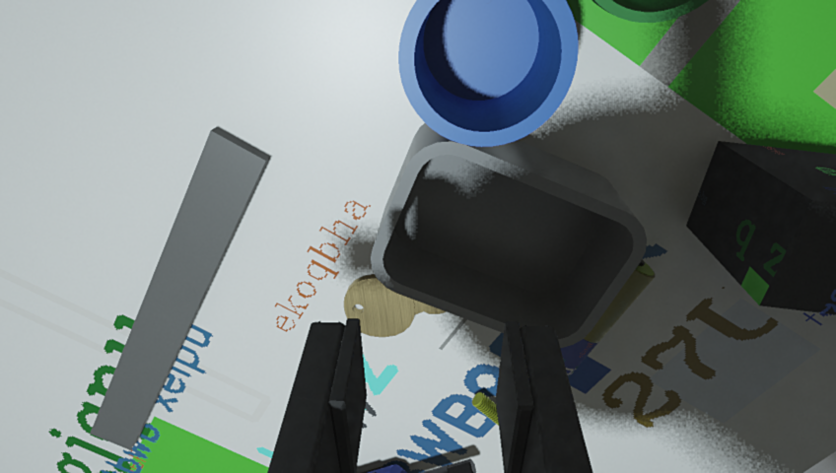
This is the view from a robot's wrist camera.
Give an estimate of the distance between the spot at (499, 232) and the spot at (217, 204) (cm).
About 9cm
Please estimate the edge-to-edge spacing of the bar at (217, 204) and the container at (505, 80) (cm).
About 5cm
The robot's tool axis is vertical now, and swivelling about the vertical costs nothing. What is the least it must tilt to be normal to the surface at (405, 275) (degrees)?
About 90°
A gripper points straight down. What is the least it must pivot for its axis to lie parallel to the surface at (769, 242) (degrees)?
About 0°
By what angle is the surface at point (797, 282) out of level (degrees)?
About 0°
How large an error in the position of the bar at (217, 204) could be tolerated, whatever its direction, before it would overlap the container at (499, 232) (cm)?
About 4cm
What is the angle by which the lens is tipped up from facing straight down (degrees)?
About 27°
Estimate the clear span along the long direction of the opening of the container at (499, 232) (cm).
About 6cm
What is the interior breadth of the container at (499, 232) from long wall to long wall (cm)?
About 4cm
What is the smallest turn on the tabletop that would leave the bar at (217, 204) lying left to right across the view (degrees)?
About 60°
